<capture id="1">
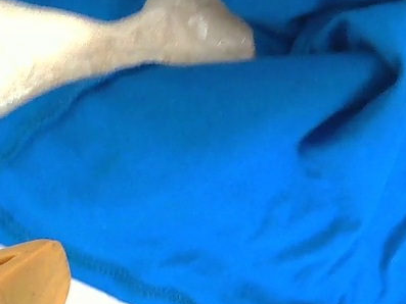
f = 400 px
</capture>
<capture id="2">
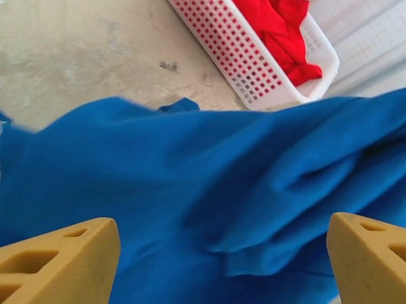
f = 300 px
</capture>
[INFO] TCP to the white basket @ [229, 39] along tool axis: 36 cm.
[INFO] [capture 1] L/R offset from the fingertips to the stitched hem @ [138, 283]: Left by 6 cm.
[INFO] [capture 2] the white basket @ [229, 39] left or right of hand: Right.
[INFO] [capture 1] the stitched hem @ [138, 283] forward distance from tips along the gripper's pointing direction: 6 cm.
